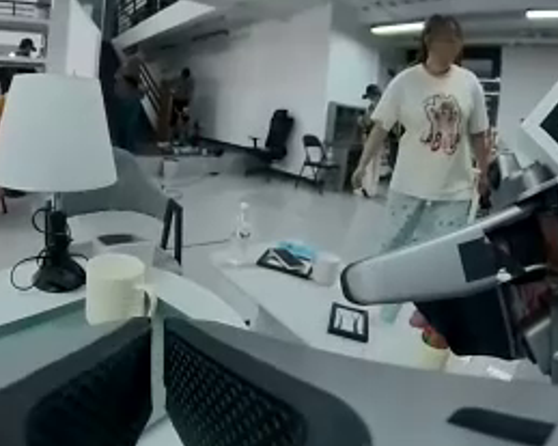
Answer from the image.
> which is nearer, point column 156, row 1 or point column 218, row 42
Point column 156, row 1
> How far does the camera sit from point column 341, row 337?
96 cm
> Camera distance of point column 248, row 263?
126 cm
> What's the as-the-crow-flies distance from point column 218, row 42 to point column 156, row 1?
133 cm
